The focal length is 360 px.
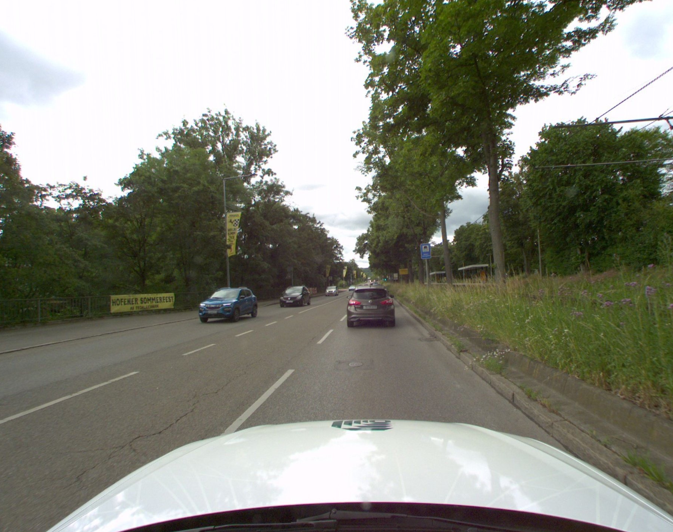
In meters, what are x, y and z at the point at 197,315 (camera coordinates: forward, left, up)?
(20.28, 7.60, -2.73)

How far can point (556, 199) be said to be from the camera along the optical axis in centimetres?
2747

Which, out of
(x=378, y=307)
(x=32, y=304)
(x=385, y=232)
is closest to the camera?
(x=378, y=307)

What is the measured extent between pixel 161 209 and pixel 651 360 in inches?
1150

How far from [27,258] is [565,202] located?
3318cm

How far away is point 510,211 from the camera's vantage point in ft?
135

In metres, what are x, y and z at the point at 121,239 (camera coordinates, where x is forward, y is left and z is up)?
(26.20, 14.89, 1.75)

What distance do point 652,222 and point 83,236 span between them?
111ft

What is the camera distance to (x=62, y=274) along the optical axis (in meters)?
18.1

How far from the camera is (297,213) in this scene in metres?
53.3

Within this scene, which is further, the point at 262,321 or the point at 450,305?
the point at 262,321

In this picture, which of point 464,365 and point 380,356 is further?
point 380,356

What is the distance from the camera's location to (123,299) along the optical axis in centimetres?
2034

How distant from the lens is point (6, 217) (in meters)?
18.3

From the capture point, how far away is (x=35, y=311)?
18.0 meters

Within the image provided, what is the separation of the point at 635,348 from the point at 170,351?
8.82m

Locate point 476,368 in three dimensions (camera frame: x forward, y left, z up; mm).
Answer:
(6070, -2435, -1770)

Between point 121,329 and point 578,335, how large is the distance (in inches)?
588

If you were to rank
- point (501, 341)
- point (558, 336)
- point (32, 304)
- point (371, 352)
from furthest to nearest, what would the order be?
point (32, 304)
point (371, 352)
point (501, 341)
point (558, 336)

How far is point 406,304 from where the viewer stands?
22309mm

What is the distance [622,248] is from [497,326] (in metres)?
24.5

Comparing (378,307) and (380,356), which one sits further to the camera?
(378,307)

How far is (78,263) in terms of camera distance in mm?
19693
